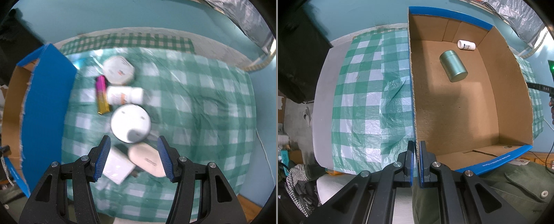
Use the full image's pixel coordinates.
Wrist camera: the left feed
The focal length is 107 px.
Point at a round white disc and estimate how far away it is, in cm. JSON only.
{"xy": [130, 123], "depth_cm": 15.7}
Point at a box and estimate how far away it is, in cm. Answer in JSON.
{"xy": [46, 103], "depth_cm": 14.5}
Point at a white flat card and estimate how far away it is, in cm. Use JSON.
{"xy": [118, 168], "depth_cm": 14.6}
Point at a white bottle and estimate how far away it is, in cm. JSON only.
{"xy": [124, 97], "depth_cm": 16.5}
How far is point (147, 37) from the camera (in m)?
0.606
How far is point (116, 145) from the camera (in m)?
0.181
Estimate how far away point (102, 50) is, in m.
0.226
